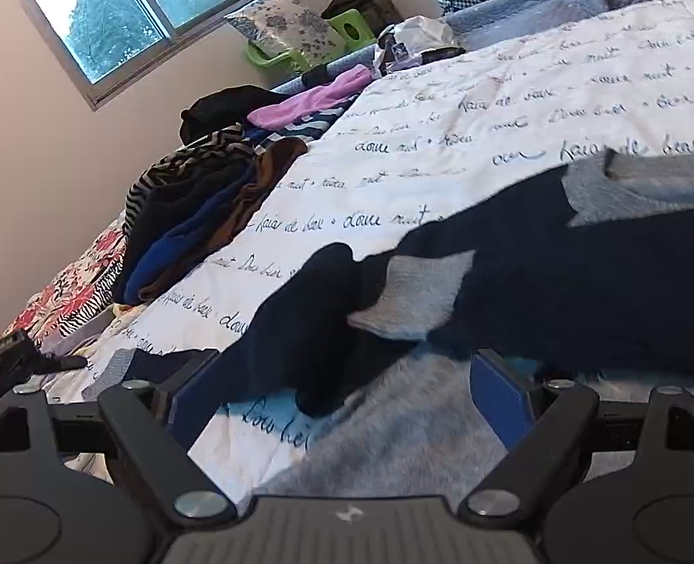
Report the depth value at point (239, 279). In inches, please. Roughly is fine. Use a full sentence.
In this image, the depth of point (239, 279) is roughly 20 in.
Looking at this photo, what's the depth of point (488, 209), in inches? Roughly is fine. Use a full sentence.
From where the picture was taken, point (488, 209) is about 14 in away.
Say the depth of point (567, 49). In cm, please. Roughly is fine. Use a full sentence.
From the lens, point (567, 49) is about 50 cm away.
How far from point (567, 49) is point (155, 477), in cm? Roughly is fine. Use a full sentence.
distance from point (155, 477) to point (567, 49) is roughly 61 cm
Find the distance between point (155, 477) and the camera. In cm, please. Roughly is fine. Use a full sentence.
The estimated depth of point (155, 477) from the camera is 6 cm.
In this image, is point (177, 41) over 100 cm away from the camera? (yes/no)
yes
